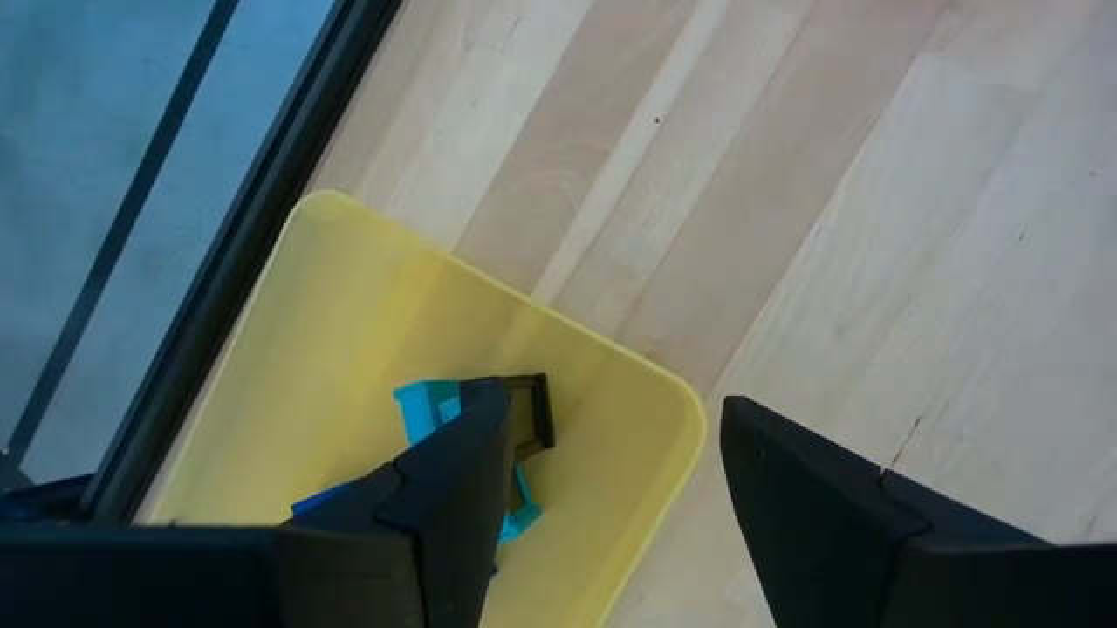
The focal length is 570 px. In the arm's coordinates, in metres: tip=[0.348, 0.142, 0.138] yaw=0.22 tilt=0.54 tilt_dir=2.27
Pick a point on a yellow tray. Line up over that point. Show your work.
Yellow tray: at (374, 314)
Spot straight below the gripper: (676, 401)
Offset right in the picture: about -0.154 m
Offset up in the picture: about 0.044 m
Picture right, in the arm's axes = (cos(yaw), sin(yaw)) = (cos(0.22), sin(0.22)) = (0.976, 0.218)
Picture up, in the arm's axes = (-sin(yaw), cos(yaw)) = (-0.218, 0.976)
Move = offset right * picture right + offset up * picture up = -0.154 * (0.976, 0.218) + 0.044 * (-0.218, 0.976) = (-0.160, 0.009) m
Goal = tip + move = (0.348, 0.142) + (-0.160, 0.009) = (0.188, 0.151) m
Distance to move = sqrt((-0.160)^2 + 0.009^2) = 0.160 m
Lined up before the move (within 0.02 m)? 0.160 >= 0.02, so no
